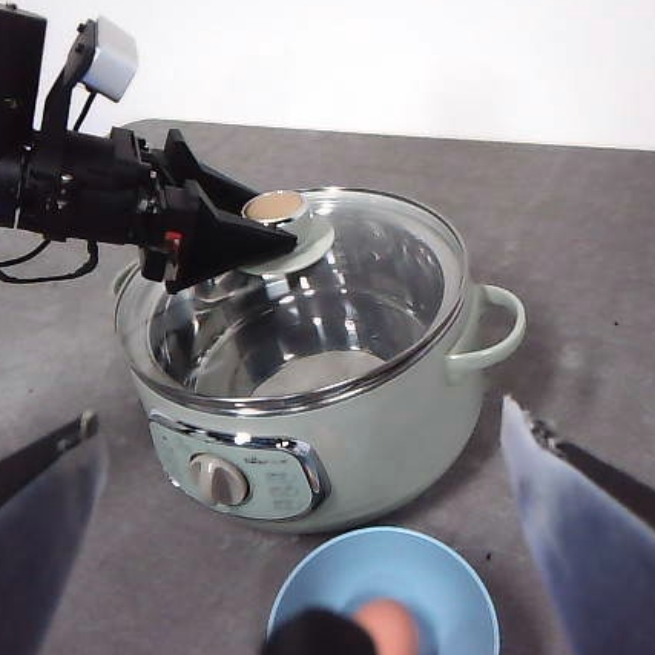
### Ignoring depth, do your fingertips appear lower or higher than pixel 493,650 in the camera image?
Higher.

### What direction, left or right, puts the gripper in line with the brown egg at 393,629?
Right.

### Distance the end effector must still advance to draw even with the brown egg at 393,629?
165 millimetres.

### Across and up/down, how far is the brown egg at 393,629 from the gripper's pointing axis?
46 millimetres to the right / 225 millimetres down.

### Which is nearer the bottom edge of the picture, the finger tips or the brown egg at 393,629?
The brown egg at 393,629.

